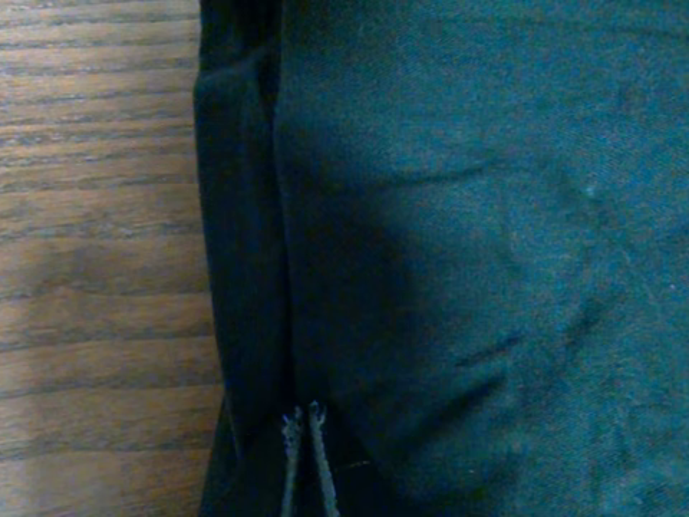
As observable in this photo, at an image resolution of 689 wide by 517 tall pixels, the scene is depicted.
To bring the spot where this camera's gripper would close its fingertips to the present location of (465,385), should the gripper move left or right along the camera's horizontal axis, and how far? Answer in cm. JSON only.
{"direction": "right", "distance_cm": 3.7}

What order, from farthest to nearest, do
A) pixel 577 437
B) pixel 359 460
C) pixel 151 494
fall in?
1. pixel 577 437
2. pixel 151 494
3. pixel 359 460

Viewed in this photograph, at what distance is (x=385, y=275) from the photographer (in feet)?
0.363

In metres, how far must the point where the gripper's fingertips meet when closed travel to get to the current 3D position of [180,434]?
0.027

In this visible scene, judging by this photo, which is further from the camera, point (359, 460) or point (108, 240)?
point (108, 240)

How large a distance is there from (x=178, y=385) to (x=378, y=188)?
63 millimetres

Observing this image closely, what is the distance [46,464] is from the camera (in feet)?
0.295

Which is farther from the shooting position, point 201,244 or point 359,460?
point 201,244

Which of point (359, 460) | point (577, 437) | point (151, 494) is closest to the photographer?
point (359, 460)

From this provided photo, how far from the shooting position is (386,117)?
0.114 m

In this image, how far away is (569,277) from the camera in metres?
0.121

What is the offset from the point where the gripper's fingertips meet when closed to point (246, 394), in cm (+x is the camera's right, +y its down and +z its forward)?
(-1.3, -0.5, 0.4)

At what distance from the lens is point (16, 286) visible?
9.2cm

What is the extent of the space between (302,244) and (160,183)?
0.113 feet

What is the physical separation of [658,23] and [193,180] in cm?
13.1

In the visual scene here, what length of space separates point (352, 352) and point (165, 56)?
8.0 cm

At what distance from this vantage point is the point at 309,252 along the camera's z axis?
0.350 feet

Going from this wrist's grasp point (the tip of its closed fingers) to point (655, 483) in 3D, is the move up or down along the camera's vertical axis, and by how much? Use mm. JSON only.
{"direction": "down", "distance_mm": 22}

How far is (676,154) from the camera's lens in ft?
0.424

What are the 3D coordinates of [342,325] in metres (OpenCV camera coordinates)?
(-0.001, 0.015, 0.107)

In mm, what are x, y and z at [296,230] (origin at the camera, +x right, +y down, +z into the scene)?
(-11, -6, 106)

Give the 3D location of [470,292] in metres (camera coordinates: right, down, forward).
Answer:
(0.030, 0.008, 0.115)

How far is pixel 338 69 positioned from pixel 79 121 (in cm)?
6.0

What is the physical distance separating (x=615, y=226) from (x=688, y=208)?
0.85 inches

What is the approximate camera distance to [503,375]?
0.114 m

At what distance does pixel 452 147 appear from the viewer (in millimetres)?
117

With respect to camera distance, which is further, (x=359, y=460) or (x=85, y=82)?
(x=85, y=82)
